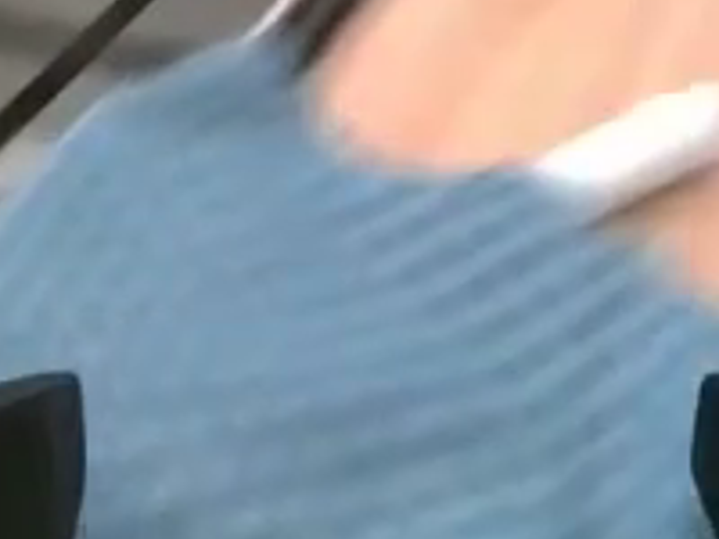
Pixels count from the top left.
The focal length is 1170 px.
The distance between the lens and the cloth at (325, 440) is 32.7 centimeters.
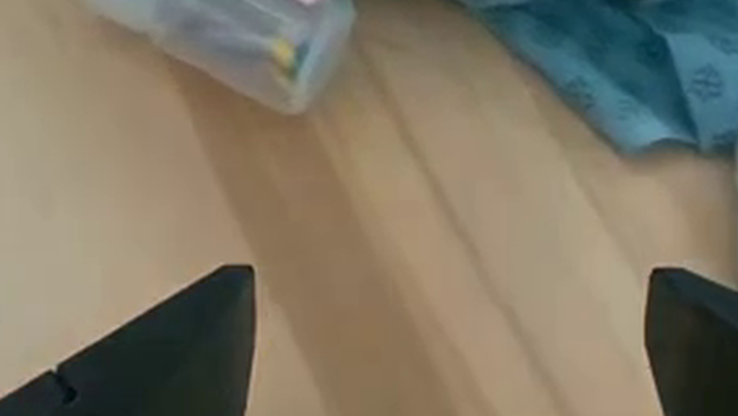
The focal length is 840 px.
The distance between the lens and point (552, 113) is 22.8 centimeters.
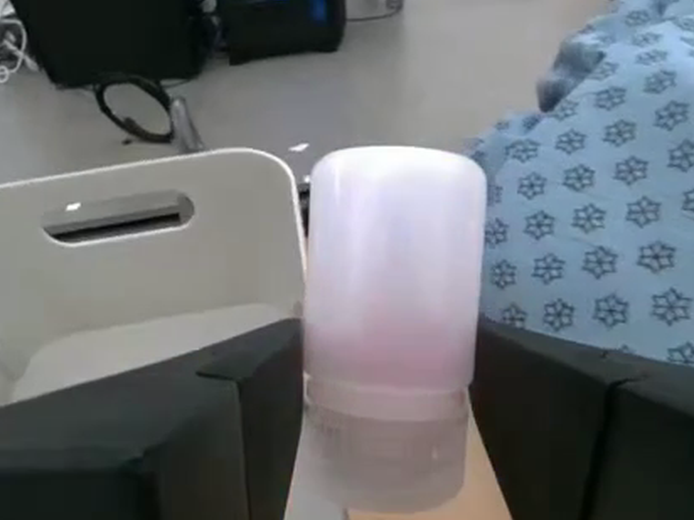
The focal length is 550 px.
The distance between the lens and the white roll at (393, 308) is 9.0 centimeters.
